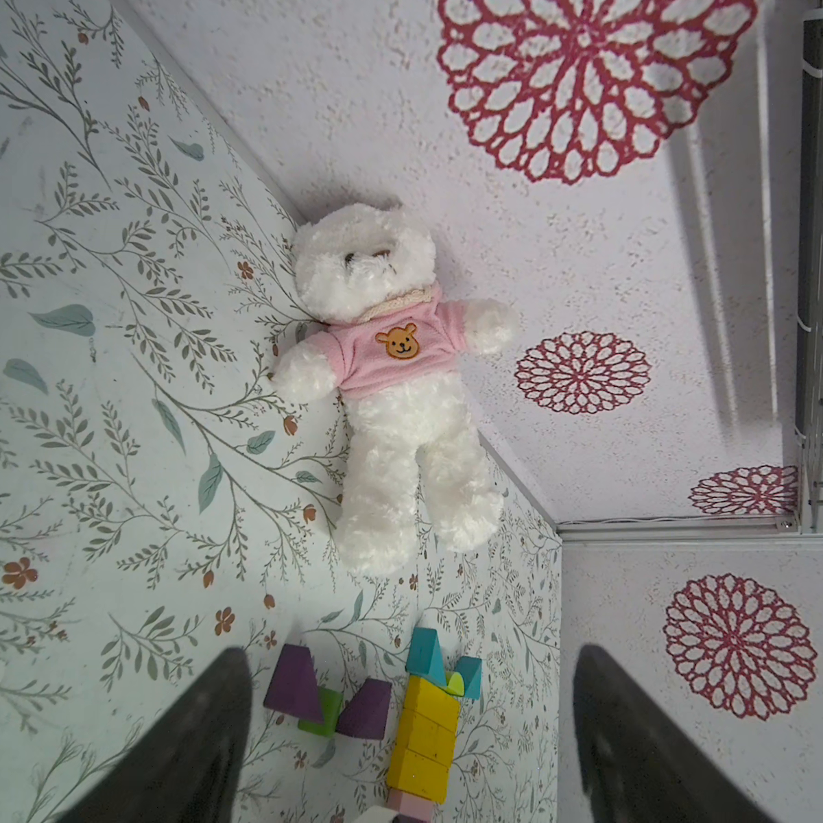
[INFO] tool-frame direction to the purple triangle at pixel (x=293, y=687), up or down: down
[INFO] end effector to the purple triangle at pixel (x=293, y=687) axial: 14.8 cm
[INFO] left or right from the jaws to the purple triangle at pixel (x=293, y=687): left
